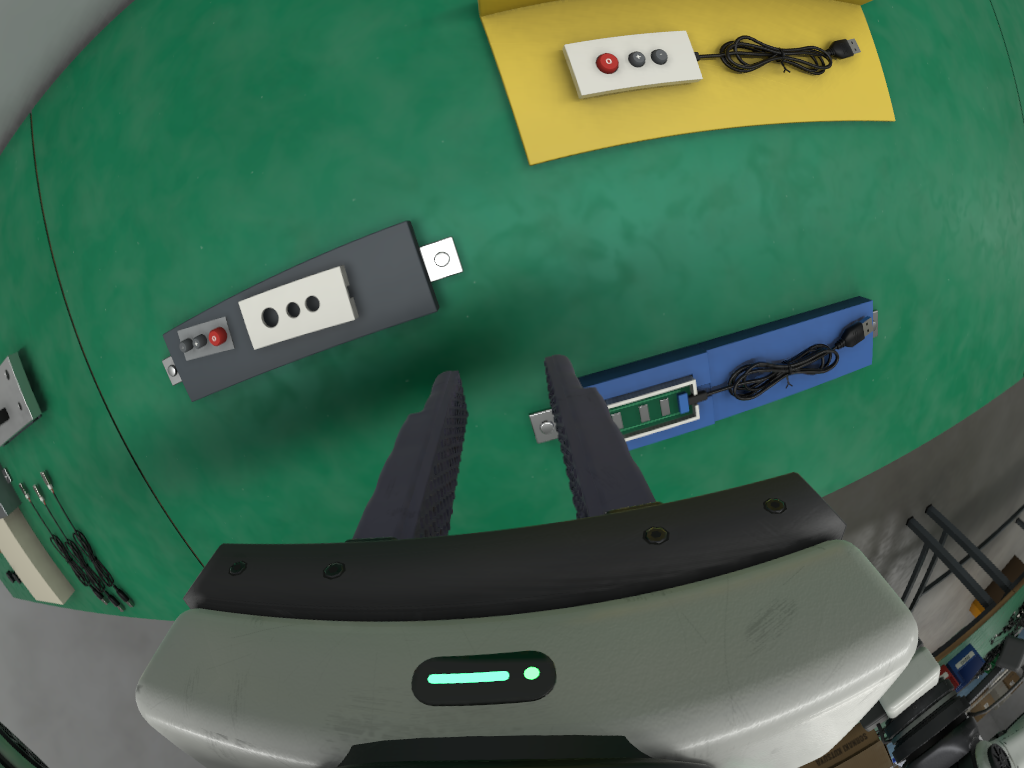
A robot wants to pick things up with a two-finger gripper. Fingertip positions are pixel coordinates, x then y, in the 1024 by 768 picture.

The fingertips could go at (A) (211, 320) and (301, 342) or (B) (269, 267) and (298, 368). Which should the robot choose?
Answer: B

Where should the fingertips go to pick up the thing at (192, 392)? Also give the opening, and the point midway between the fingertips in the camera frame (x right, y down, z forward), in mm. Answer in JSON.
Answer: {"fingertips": [[273, 259], [315, 368]], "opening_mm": 82, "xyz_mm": [-149, -47, 268]}

